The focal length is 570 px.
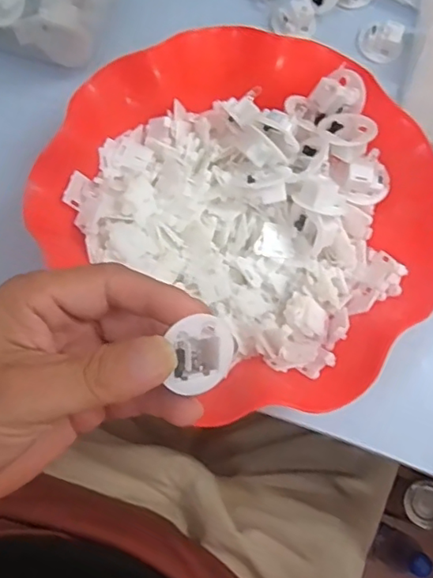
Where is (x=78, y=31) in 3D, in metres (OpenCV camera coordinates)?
(-0.089, -0.167, 0.369)

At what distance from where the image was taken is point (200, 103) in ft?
1.194

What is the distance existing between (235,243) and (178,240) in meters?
0.037

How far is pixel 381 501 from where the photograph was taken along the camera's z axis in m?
0.496

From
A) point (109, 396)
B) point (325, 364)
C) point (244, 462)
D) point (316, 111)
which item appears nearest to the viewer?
point (109, 396)

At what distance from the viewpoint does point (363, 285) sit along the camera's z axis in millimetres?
340

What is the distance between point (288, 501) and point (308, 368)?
19.4 centimetres

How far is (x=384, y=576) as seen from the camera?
1.020 metres

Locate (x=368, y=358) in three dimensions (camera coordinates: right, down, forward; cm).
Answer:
(8.0, 3.6, 30.2)

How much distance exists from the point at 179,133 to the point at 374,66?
0.548 ft

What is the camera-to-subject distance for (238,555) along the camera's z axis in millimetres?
413

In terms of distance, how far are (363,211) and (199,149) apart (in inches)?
4.17

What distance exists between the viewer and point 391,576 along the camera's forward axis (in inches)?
39.91

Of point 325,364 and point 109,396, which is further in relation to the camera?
point 325,364

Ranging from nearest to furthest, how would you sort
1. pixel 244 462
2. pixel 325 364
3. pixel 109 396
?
pixel 109 396
pixel 325 364
pixel 244 462

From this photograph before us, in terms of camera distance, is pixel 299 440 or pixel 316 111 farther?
pixel 299 440

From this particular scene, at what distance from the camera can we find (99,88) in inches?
13.22

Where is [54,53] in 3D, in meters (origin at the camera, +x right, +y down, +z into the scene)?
(-0.110, -0.160, 0.387)

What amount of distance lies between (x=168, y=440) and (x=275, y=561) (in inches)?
5.88

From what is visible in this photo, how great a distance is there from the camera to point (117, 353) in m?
0.211

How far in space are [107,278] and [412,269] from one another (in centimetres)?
18.2

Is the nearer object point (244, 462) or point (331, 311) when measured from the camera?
point (331, 311)

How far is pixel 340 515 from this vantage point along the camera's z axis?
45.6cm
